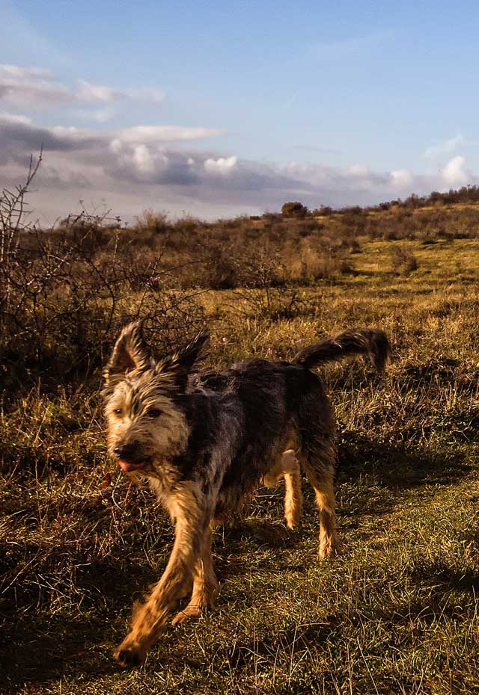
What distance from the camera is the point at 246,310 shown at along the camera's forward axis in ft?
41.2

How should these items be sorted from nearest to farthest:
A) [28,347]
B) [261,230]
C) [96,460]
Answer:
[96,460]
[28,347]
[261,230]

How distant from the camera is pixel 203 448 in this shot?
12.1 ft

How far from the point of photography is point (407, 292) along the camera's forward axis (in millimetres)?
16219

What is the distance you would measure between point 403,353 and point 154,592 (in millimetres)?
6409

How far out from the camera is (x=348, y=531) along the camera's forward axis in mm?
5109

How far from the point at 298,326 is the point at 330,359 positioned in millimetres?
5655

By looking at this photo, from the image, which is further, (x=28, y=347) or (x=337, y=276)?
(x=337, y=276)

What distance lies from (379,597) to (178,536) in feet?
4.58

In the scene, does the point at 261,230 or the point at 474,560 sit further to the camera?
the point at 261,230

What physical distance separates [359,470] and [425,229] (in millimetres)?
31202

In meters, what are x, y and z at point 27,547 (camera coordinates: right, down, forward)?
(-1.52, 1.43, 4.44)

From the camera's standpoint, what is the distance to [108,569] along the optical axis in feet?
14.9

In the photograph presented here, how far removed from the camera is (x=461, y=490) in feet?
18.7

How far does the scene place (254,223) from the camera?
44125mm

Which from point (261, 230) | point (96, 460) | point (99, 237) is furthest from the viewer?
point (261, 230)

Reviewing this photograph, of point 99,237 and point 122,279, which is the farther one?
point 99,237

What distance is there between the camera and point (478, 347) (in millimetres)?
9352

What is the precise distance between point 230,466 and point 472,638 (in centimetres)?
168

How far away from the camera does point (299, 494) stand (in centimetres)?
519

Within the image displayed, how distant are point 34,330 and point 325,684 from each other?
18.2 feet

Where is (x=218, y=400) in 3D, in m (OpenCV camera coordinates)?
(-0.14, 0.35, 4.07)

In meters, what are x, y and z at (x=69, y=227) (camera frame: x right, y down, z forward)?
(-2.10, -1.48, 7.67)
